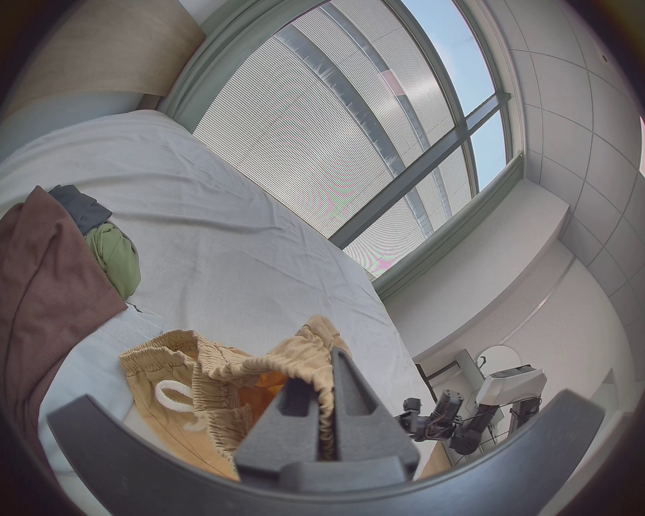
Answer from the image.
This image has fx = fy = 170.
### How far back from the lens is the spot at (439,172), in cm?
129.5

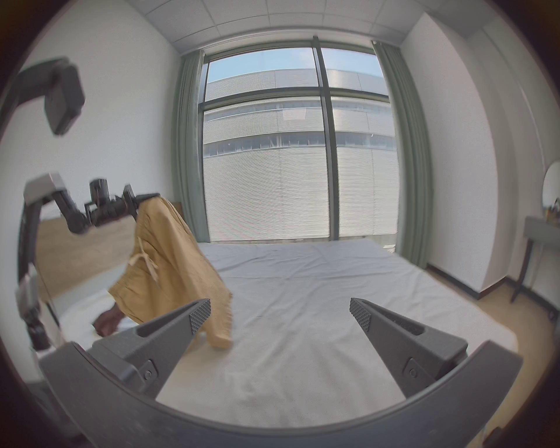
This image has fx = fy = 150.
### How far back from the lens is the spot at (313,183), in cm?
152.2

